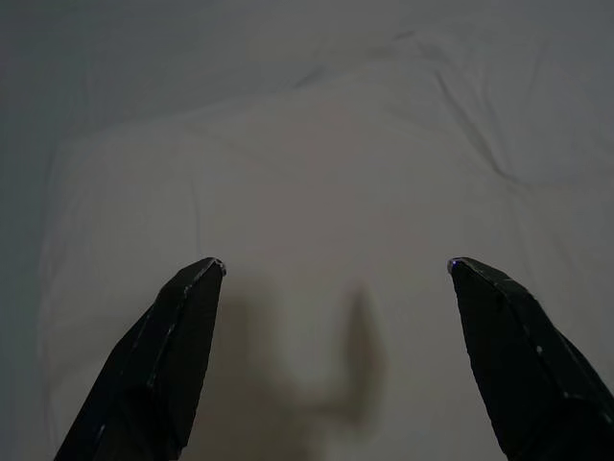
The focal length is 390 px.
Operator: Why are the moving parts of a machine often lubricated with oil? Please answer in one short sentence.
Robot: Oil reduces friction and wear between the moving parts.
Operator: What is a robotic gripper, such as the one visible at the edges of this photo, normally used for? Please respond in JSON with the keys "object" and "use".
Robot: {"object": "robotic gripper", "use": "grasping and holding objects"}
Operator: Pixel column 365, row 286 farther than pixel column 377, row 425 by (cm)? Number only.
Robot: 2.6
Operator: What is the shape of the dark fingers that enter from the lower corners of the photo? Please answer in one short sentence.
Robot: They are elongated and taper towards their tips.
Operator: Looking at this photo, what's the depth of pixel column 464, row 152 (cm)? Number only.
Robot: 22.8
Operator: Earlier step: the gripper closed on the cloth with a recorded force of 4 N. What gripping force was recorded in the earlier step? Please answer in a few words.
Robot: 4 N
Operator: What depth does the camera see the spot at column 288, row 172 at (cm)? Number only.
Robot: 23.3
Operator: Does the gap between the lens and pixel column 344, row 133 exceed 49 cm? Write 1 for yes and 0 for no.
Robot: 0
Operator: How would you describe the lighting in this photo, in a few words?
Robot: Dim and low in contrast
